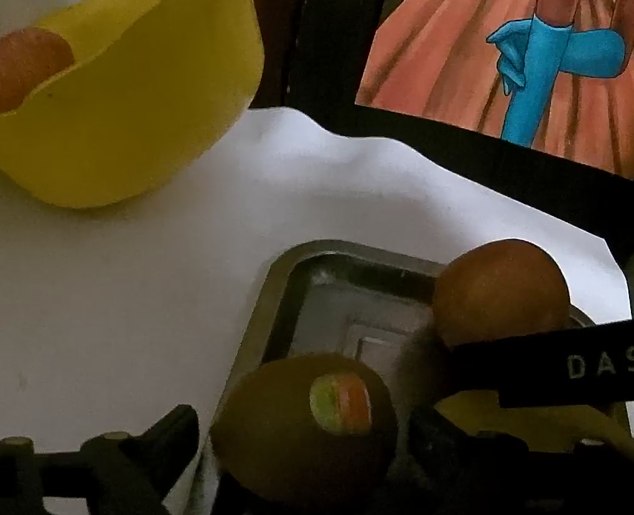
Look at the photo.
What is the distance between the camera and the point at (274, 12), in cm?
44.4 cm
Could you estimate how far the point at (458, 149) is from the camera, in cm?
71.2 cm
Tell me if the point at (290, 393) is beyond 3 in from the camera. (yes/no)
yes
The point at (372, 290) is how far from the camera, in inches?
9.8 in
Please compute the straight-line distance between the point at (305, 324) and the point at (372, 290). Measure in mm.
47 mm
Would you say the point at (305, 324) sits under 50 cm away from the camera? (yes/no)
yes
